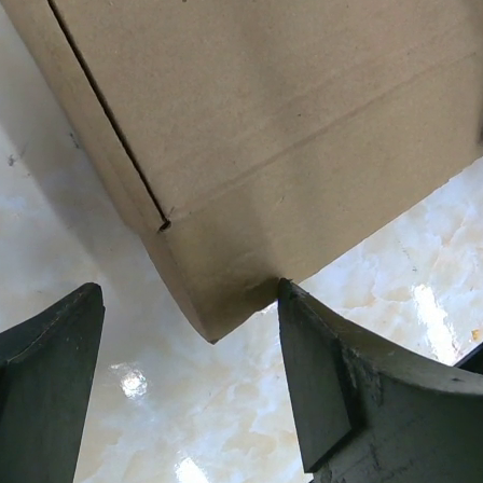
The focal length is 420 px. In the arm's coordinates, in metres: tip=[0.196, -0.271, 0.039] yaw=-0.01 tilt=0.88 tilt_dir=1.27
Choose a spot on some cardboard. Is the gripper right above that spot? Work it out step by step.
Cardboard: pixel (260, 120)
Spot straight below the gripper: (188, 293)
Error right in the image ≈ 0.013 m
Error up in the image ≈ 0.055 m
Image right, in the arm's axes = (cos(yaw), sin(yaw)) = (cos(-0.01), sin(-0.01)) = (1.000, -0.010)
Image up, in the arm's axes = (-sin(yaw), cos(yaw)) = (0.010, 1.000)
Move = error right × image right + error up × image up = 0.013 × (1.000, -0.010) + 0.055 × (0.010, 1.000) = (0.014, 0.055) m
New position = tip + move = (0.196, -0.271) + (0.014, 0.055) = (0.210, -0.216) m
Length of the move = √(0.014² + 0.055²) = 0.057 m
Lined up (within 0.02 m)? 0.057 ≥ 0.02, so no
